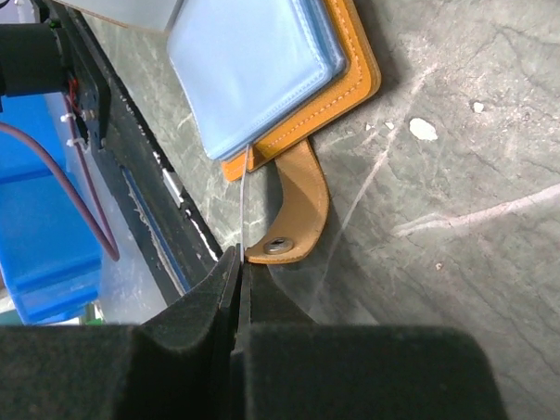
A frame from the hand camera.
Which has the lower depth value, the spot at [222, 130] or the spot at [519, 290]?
spot at [519, 290]
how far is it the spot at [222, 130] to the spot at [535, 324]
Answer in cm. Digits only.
12.1
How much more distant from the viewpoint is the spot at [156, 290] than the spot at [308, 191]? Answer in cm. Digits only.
20.0
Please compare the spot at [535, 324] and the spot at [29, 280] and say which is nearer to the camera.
spot at [535, 324]
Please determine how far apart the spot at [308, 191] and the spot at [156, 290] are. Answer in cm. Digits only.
24.5
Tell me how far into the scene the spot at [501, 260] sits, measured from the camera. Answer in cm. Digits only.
10.0
